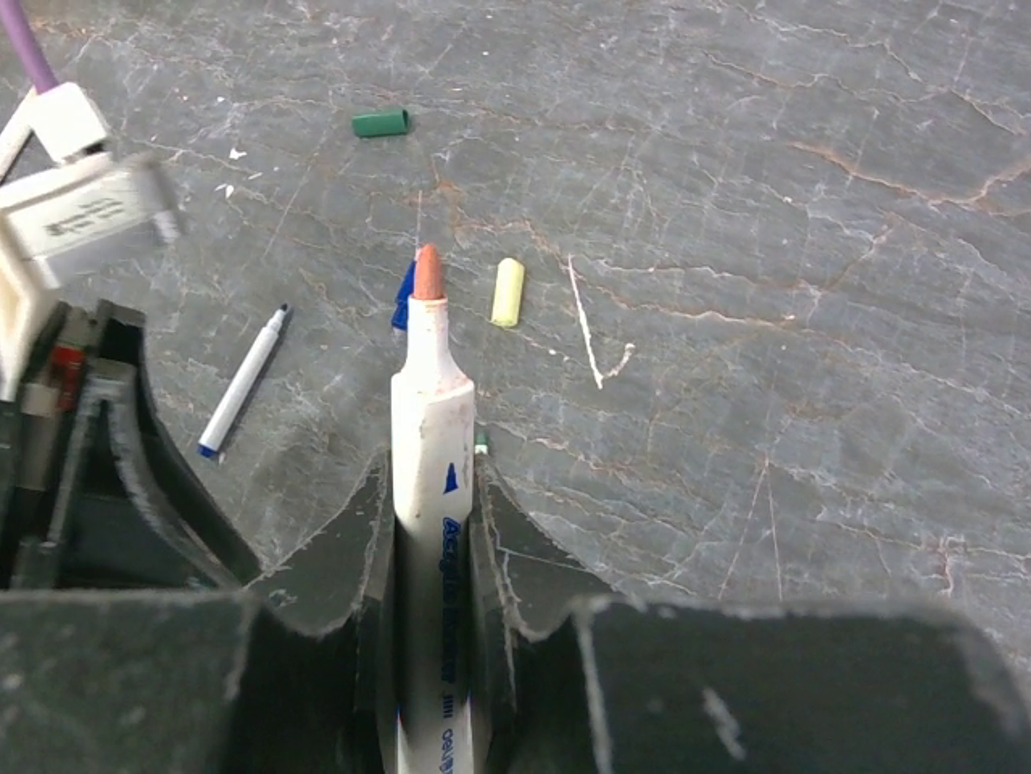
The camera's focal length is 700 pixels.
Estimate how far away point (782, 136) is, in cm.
32.9
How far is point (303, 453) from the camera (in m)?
0.336
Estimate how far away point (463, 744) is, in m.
0.116
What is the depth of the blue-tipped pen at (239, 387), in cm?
34.8
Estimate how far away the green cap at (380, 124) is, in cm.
39.5
